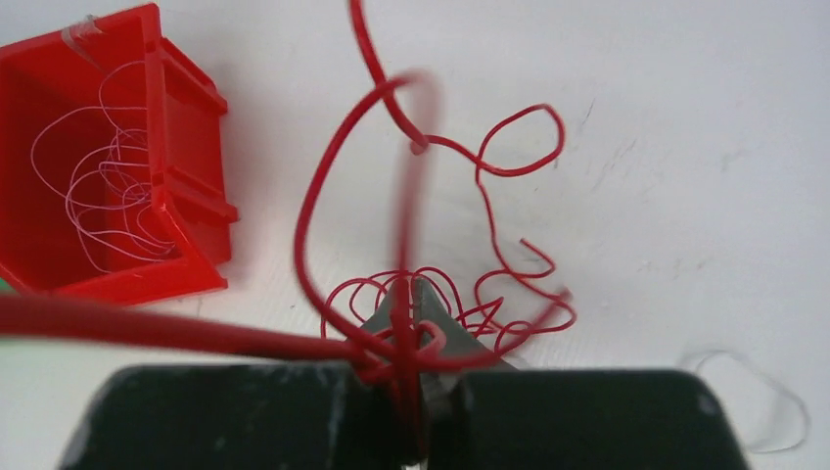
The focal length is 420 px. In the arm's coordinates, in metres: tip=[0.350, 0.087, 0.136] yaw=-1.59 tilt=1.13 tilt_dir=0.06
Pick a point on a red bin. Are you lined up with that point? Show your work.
Red bin: pixel (65, 261)
Spot straight below the gripper: (447, 313)
Error right in the image ≈ -0.250 m
Error up in the image ≈ 0.033 m
Image right, in the arm's axes = (cos(yaw), sin(yaw)) = (cos(-1.59), sin(-1.59)) = (-0.019, -1.000)
Image up, in the arm's axes = (-sin(yaw), cos(yaw)) = (1.000, -0.019)
Move = error right × image right + error up × image up = -0.250 × (-0.019, -1.000) + 0.033 × (1.000, -0.019) = (0.038, 0.249) m
Target = tip + move = (0.350, 0.087) + (0.038, 0.249) = (0.388, 0.336) m
Length of the move = √(0.038² + 0.249²) = 0.252 m
Lined up (within 0.02 m)? 0.252 ≥ 0.02, so no
